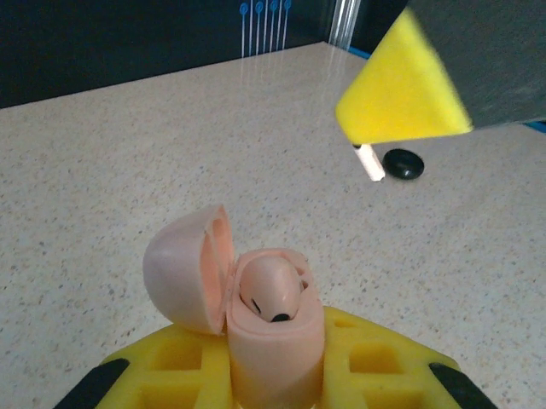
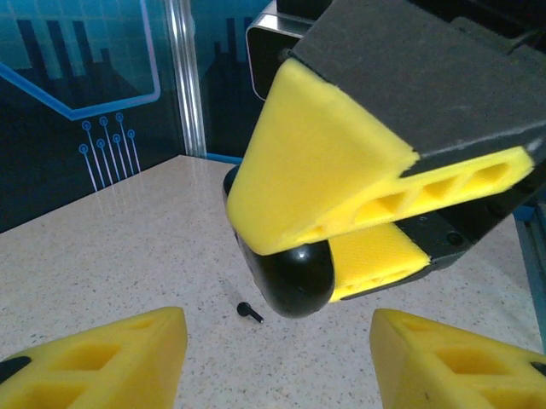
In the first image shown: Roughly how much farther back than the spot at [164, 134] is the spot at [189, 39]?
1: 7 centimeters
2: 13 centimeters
2
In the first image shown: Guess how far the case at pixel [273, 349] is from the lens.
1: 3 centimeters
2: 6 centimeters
2
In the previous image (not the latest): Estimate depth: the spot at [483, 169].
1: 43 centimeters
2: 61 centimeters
1
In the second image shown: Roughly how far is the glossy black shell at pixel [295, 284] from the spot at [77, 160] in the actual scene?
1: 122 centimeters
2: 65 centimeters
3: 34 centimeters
2
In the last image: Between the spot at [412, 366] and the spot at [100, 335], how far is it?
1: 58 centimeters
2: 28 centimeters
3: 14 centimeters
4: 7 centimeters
4
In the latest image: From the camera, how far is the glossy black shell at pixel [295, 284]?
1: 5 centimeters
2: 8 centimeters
2
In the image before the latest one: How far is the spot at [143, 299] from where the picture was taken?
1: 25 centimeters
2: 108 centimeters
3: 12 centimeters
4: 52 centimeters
1
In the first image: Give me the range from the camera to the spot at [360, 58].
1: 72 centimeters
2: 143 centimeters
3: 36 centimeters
1
